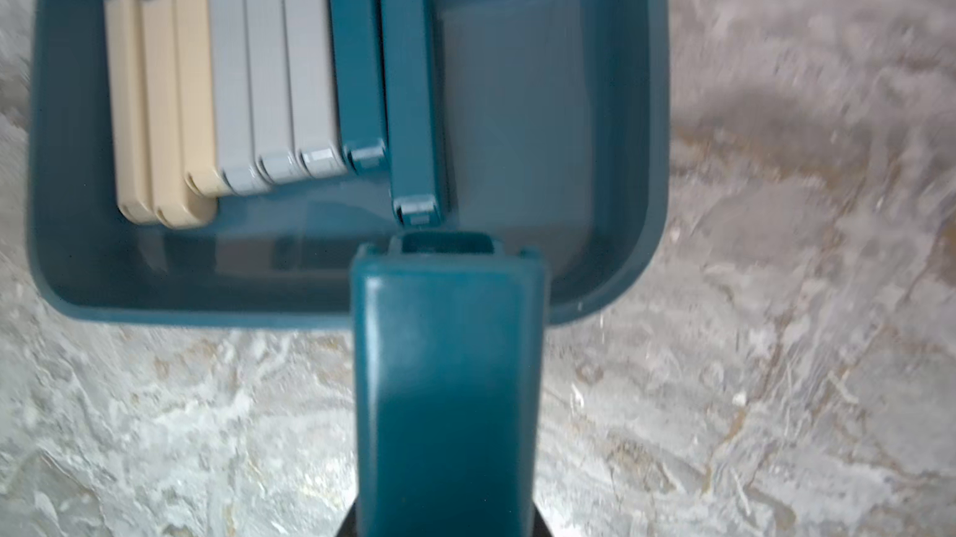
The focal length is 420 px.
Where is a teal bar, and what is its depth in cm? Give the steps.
Pixel: (418, 169)
Endpoints: (385, 93), (434, 90)
Span in the image = √((434 - 385)² + (93 - 90)²) = 49 px
Physical span ≈ 2.7 cm
Depth = focal length · physical span / span in the image = 420 · 2.7 / 49 = 23.1 cm
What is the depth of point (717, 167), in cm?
22.2
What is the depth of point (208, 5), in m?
0.27
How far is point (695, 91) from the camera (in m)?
0.23
